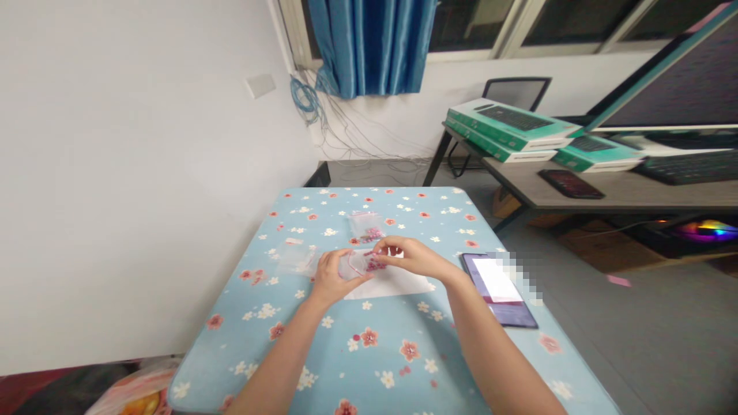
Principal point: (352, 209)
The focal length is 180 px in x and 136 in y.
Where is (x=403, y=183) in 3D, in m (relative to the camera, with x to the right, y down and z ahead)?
(0.461, -0.308, 1.666)

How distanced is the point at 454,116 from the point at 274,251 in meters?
1.039

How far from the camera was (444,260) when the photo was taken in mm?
270

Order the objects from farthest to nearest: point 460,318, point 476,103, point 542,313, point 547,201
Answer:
1. point 476,103
2. point 547,201
3. point 542,313
4. point 460,318

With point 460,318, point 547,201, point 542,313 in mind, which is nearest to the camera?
point 460,318

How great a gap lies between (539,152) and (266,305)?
35.85 inches

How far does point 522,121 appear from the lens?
611 mm

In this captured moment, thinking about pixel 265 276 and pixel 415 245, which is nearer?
pixel 415 245

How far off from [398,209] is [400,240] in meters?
0.244

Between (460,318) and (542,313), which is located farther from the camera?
(542,313)

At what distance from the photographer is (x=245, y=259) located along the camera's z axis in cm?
42.8

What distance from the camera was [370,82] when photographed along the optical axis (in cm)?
134.8

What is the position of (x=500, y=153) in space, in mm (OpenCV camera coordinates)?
(492, -245, 613)

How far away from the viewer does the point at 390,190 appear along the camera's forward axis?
60.0 centimetres

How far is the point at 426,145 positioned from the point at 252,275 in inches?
85.92

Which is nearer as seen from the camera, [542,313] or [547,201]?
[542,313]

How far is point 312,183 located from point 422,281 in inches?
43.11

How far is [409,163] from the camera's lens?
78.91 inches

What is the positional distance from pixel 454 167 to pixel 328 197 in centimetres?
188.8

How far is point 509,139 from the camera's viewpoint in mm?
600

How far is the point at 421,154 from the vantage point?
6.861 feet

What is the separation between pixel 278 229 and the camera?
49.3 centimetres

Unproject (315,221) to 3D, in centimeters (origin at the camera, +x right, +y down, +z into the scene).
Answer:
(-10.3, 4.6, 51.3)
